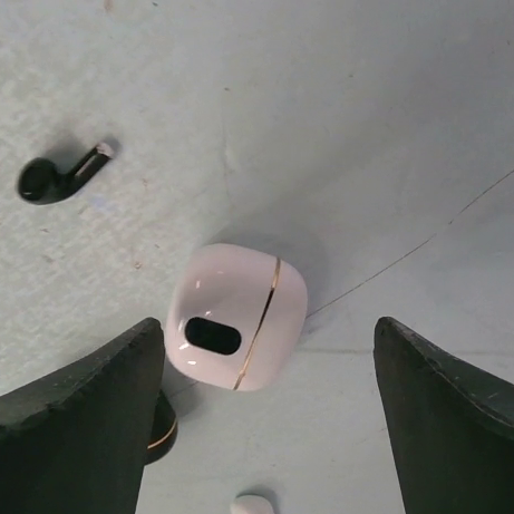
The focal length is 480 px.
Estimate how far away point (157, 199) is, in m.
0.160
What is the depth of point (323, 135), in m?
0.147
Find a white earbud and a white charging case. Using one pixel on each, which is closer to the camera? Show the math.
White earbud: pixel (252, 510), depth ≈ 22.7 cm
White charging case: pixel (239, 300), depth ≈ 15.2 cm
Depths: 15.2 < 22.7
Closer to the camera: white charging case
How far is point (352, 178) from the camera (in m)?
0.154
